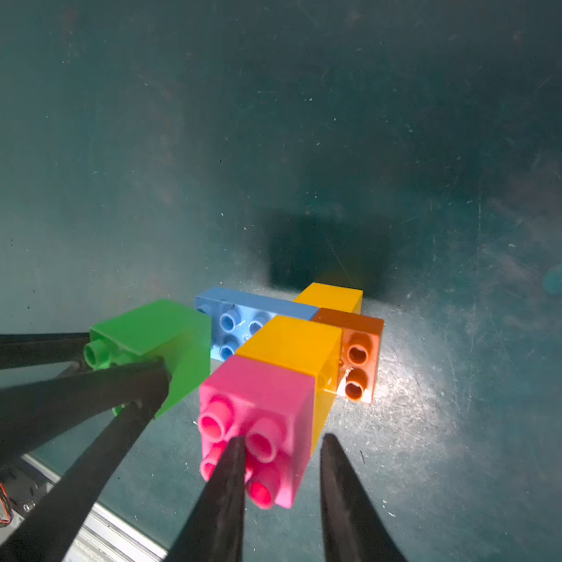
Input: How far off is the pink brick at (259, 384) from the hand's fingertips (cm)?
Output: Approximately 2.1 cm.
